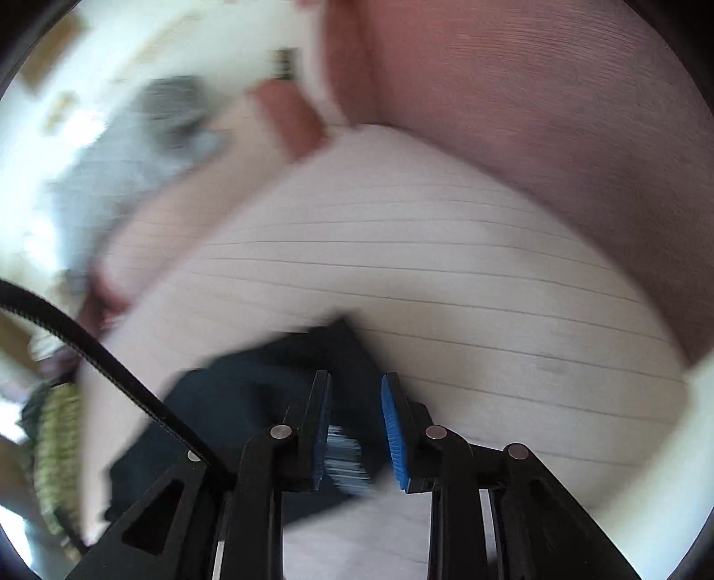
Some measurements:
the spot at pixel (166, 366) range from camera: 41.3 cm
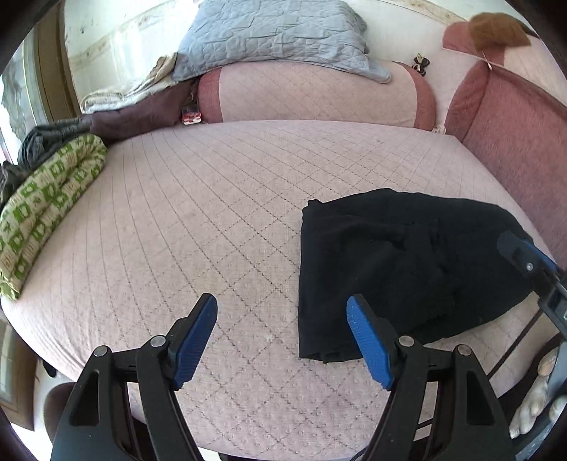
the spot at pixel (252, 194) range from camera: 32.5 cm
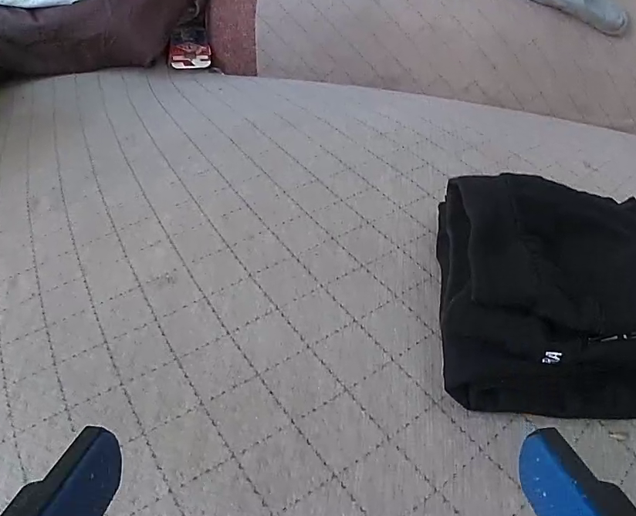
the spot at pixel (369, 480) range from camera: 20.1 cm
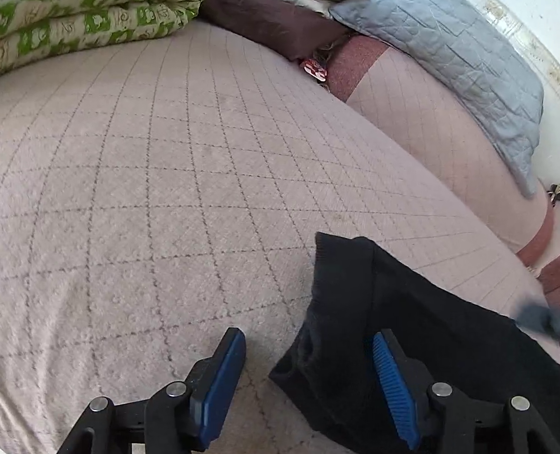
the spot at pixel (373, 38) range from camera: 55.2 cm
